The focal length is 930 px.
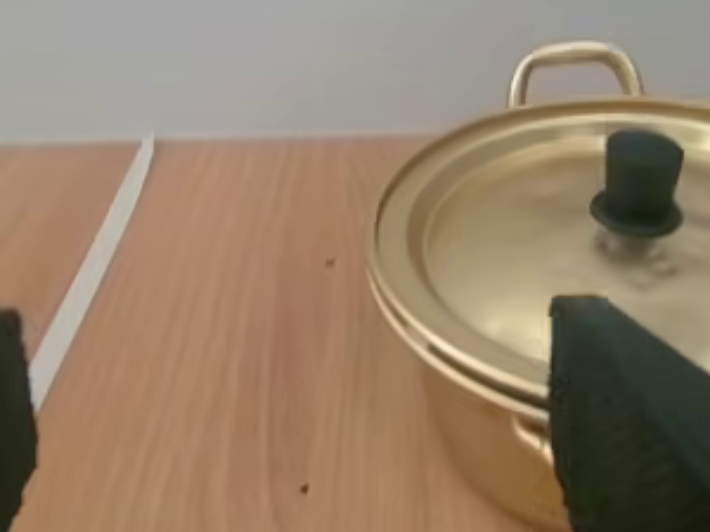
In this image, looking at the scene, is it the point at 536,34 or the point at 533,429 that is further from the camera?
the point at 536,34

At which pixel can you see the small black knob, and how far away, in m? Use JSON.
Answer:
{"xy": [640, 180], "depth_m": 0.269}

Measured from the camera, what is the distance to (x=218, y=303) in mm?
388

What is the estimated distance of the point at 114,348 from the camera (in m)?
0.37

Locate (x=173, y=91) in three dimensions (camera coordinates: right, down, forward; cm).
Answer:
(-9.6, -9.4, 48.9)

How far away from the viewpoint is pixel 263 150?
494 mm

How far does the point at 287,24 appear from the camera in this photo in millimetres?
463

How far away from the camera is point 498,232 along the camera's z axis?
0.29 m

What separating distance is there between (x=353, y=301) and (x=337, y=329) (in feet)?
0.06

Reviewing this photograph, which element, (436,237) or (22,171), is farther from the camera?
(22,171)

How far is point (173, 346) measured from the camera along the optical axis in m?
0.37

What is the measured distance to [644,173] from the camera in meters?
0.27

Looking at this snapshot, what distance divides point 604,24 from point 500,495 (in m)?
0.27

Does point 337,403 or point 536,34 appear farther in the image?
point 536,34

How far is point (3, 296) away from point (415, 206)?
196mm

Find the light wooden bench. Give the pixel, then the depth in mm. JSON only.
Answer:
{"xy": [240, 410], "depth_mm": 337}

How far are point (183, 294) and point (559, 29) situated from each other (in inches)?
8.99

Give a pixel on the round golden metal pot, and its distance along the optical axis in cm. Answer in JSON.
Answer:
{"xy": [481, 440], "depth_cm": 27.0}

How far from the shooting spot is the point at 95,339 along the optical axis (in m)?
0.37

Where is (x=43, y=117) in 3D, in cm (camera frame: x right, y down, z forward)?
(-16.9, -8.2, 50.3)
